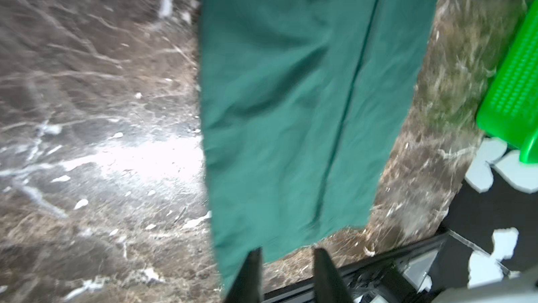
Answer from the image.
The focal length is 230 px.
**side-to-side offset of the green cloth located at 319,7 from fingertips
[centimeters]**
Right by 3.0 cm.

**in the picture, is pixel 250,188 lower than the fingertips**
Nope.

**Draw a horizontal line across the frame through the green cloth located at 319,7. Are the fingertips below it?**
Yep.

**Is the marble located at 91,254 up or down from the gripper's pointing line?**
Down.

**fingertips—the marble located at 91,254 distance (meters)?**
Approx. 0.186 m.

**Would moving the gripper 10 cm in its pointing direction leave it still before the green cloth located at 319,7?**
Yep.

